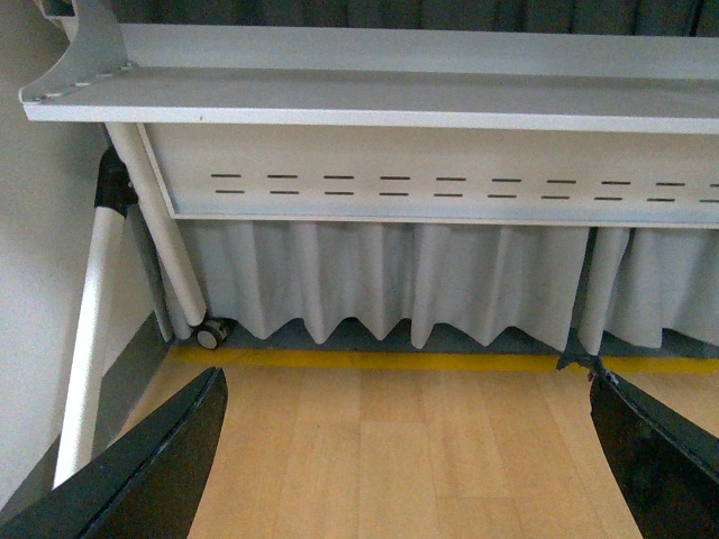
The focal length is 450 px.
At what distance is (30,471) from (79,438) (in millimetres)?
151

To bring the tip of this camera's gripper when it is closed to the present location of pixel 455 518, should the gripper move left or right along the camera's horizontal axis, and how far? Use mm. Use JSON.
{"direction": "right", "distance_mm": 133}

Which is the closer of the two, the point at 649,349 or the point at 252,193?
the point at 252,193

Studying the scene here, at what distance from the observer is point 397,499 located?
67.8 cm

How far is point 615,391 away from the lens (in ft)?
0.293

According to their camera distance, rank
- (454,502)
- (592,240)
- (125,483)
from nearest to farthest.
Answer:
(125,483) < (454,502) < (592,240)

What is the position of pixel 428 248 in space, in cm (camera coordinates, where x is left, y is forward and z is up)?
(-12.5, 81.1, 4.9)

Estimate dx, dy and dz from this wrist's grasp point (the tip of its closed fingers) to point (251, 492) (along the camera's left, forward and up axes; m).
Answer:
(0.174, 0.579, -0.309)

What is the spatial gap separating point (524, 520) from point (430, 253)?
44.6cm

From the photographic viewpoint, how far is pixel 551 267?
33.07 inches

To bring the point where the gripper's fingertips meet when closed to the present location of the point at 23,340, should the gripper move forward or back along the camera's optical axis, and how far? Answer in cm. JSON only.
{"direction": "forward", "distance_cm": 49.1}

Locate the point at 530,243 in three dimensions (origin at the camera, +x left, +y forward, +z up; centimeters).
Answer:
(-32.9, 85.6, 6.3)

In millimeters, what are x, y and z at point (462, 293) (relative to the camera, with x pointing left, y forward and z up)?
(-213, 926, -36)

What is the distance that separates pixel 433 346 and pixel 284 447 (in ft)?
1.217

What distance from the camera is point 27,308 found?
23.38 inches

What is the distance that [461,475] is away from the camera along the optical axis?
71.4 centimetres

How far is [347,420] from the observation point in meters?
0.797

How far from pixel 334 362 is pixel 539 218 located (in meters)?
0.470

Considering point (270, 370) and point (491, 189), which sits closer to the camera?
point (491, 189)

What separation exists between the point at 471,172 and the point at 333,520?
56.8 centimetres

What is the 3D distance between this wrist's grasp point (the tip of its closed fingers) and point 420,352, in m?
0.853

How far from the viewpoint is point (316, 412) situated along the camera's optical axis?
2.641 ft

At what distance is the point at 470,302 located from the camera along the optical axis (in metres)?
0.927

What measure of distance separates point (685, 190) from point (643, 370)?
37.1 cm

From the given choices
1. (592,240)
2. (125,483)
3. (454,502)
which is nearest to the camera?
(125,483)

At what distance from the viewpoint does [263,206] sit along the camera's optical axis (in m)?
0.752
